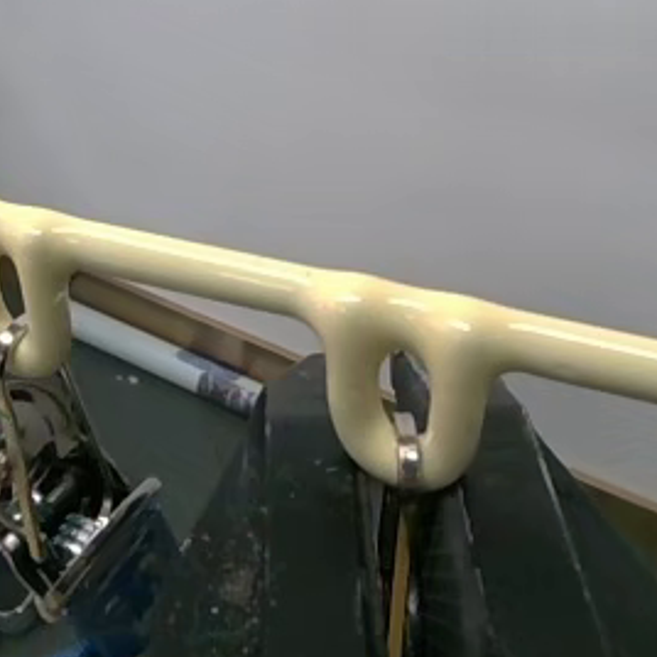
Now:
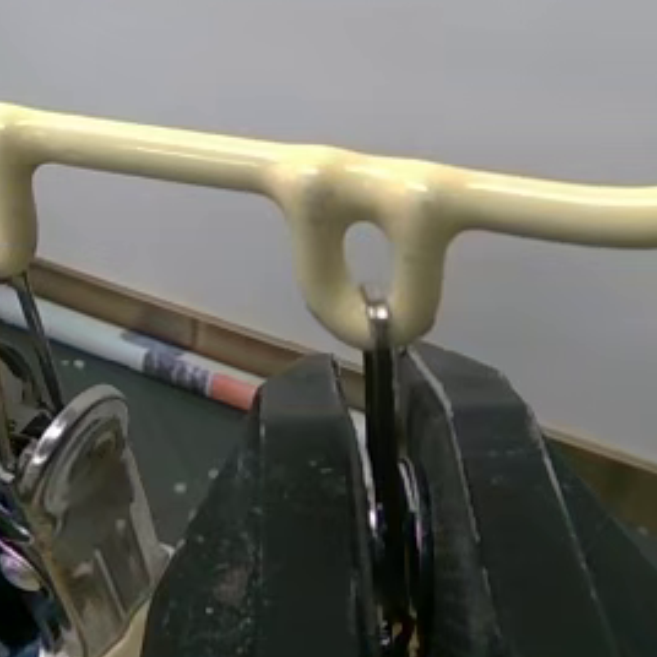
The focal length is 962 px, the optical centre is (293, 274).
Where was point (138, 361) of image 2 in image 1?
[193, 382]
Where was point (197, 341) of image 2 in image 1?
[252, 366]
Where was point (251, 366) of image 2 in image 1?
hidden
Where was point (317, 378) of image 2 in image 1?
on the gripper
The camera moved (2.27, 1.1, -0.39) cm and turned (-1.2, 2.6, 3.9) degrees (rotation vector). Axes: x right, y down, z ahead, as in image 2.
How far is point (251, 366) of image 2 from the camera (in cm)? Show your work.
Same point in image 1: hidden, so can't triangulate
Estimated depth ≈ 113.0 cm
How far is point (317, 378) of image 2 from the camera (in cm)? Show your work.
Same point in image 1: it moves with the camera, so can't triangulate
Estimated depth ≈ 8.8 cm
